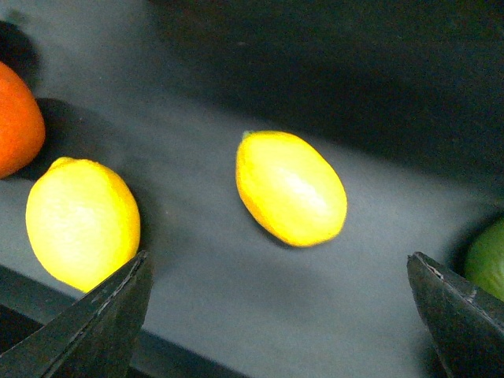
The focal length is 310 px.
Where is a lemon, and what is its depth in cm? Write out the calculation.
Position in the image: (290, 188)
Endpoints: (241, 141), (336, 235)
Apparent size = sqrt((336 - 241)**2 + (235 - 141)**2) = 134 px
Actual size ~ 8.5 cm
Distance from the camera = focal length * actual size / apparent size = 310 * 8.5 / 134 = 19.7 cm
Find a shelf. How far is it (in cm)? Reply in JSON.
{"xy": [237, 308], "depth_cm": 23.1}
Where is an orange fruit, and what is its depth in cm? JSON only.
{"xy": [16, 118], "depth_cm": 22.1}
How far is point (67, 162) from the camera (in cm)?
20.7
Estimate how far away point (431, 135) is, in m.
0.237
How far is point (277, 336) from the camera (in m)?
0.225
